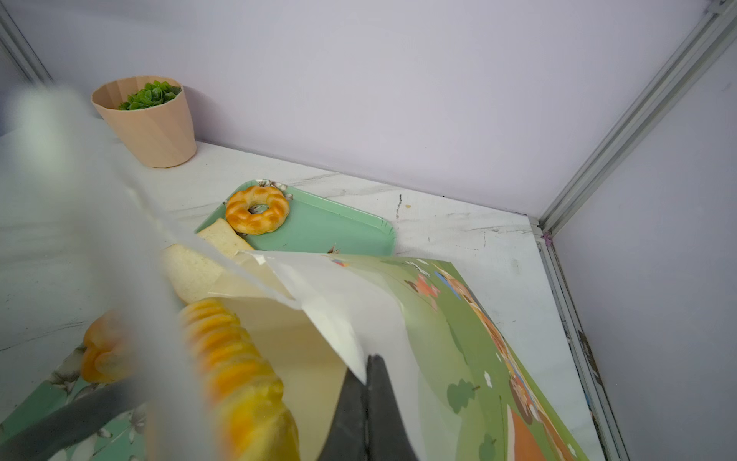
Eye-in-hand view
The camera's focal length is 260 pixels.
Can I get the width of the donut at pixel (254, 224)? Roughly 10.1 centimeters.
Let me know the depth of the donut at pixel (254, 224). Roughly 42.0 centimeters.
